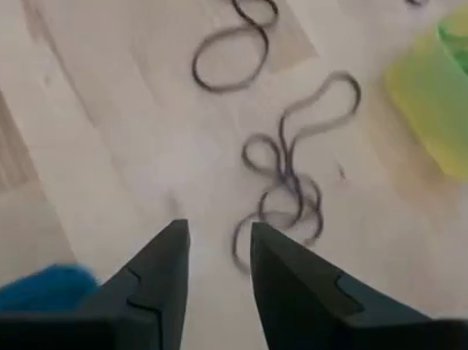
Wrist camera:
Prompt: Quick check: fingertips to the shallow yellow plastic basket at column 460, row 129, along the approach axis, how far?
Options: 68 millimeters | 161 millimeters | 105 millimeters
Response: 161 millimeters

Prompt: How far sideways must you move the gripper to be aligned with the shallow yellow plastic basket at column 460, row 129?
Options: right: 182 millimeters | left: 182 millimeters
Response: right: 182 millimeters

